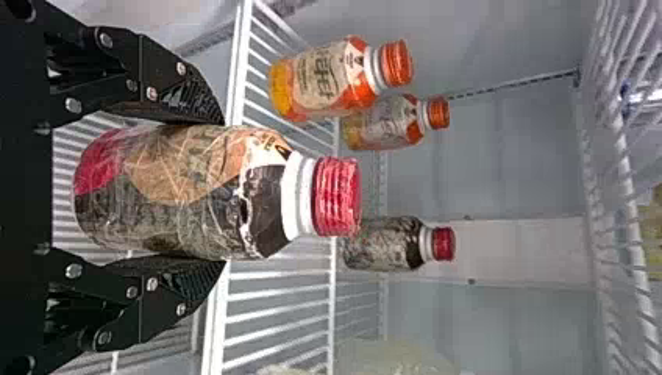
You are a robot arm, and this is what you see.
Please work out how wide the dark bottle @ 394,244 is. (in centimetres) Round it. 6 cm.
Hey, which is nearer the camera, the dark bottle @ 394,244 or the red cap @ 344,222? The red cap.
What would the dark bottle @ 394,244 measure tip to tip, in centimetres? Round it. 12 cm.
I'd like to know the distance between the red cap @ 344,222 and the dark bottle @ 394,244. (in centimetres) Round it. 25 cm.
